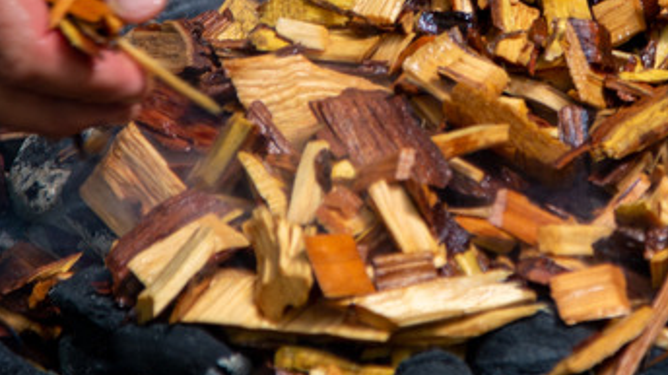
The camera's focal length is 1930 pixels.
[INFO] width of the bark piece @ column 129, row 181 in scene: 2.7 centimetres.
